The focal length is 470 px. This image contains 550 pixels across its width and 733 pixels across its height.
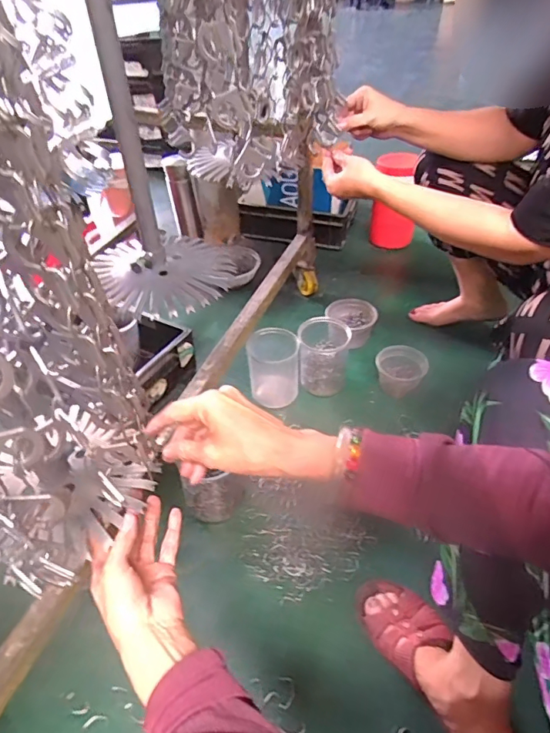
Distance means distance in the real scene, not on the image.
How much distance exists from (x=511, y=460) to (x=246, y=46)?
61.2cm

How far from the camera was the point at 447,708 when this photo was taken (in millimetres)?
530

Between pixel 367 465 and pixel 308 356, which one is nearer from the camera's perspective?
pixel 367 465

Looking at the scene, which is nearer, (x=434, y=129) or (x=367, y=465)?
(x=367, y=465)

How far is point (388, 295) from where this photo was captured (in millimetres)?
1211

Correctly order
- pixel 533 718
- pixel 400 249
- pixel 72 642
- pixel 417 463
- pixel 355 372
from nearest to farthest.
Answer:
pixel 417 463 < pixel 533 718 < pixel 72 642 < pixel 355 372 < pixel 400 249

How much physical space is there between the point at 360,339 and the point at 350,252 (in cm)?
48.8

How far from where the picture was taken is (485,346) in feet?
3.456

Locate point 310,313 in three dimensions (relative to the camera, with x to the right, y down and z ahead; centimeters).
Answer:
(9.4, -13.9, 123.7)

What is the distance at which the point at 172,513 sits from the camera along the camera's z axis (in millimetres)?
479

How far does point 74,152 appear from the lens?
2.928 ft

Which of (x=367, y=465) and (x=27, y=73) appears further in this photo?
(x=27, y=73)

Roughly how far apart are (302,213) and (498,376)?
761mm

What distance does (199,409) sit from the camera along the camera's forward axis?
380mm

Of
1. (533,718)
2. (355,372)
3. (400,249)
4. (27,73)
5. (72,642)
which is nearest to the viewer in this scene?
(533,718)

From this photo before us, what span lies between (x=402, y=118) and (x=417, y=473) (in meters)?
0.652

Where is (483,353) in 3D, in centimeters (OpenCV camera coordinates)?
(46.2, -3.0, 104.3)

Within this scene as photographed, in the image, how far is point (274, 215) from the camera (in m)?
1.443

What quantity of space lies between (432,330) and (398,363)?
0.668 feet

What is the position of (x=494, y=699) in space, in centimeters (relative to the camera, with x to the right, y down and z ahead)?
(23.7, 35.9, 50.6)

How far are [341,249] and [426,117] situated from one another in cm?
69.9

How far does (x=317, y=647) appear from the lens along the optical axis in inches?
25.32

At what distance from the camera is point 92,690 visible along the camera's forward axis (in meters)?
0.617
